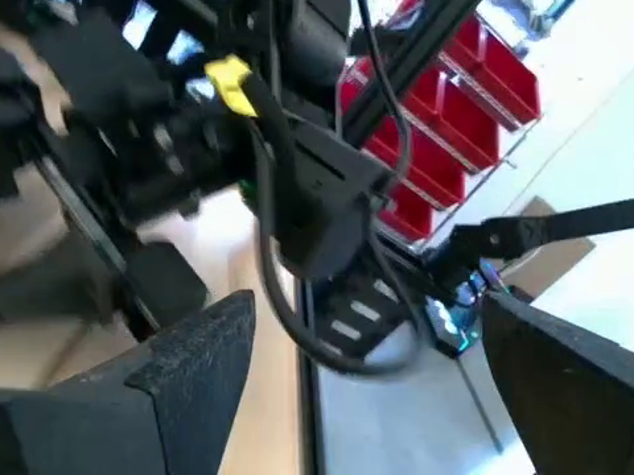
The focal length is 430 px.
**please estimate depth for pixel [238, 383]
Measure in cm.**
~9.3 cm

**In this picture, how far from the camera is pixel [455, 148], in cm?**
~236.9 cm

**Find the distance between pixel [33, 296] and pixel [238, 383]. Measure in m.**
~0.143 m

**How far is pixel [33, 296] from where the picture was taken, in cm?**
~18.8 cm

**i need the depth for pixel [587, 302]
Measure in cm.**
~255.7 cm

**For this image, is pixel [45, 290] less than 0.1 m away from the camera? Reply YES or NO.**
NO

